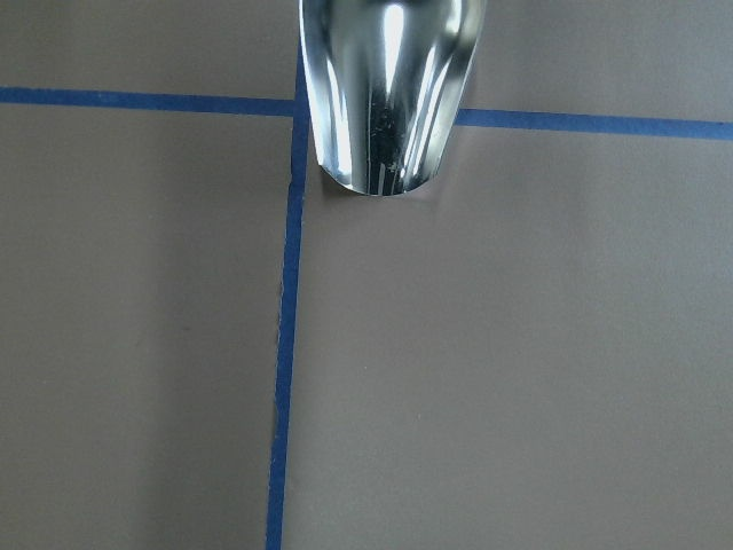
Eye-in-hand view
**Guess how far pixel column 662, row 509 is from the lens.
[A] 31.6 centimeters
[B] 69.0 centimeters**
[A] 31.6 centimeters

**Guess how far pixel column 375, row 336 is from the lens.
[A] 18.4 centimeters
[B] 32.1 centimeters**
[B] 32.1 centimeters

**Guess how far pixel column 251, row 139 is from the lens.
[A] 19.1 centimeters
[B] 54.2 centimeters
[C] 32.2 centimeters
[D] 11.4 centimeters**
[C] 32.2 centimeters

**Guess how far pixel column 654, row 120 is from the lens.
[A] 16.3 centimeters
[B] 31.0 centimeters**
[B] 31.0 centimeters

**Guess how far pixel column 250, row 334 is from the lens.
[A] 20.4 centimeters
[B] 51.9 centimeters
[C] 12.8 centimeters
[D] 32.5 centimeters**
[D] 32.5 centimeters

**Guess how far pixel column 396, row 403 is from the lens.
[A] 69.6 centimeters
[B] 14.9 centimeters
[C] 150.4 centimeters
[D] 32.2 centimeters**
[D] 32.2 centimeters

